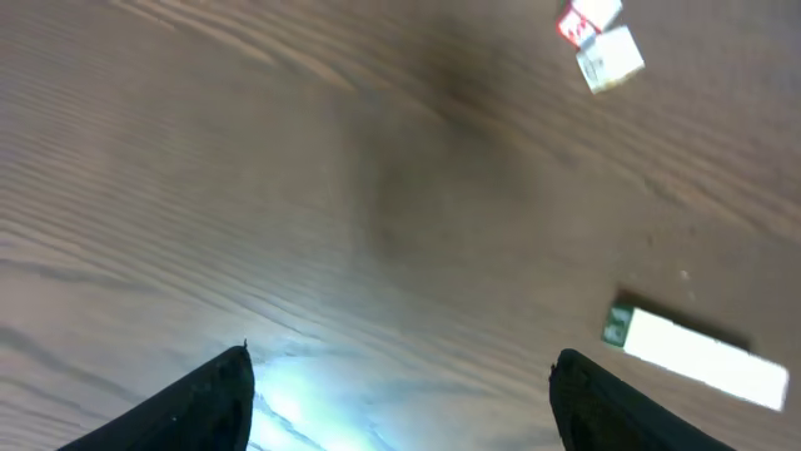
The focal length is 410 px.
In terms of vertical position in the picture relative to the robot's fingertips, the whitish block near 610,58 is further up.
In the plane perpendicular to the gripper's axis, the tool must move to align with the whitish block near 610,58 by 15.3 centimetres right and 5.3 centimetres up.
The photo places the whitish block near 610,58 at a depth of 29.8 centimetres.
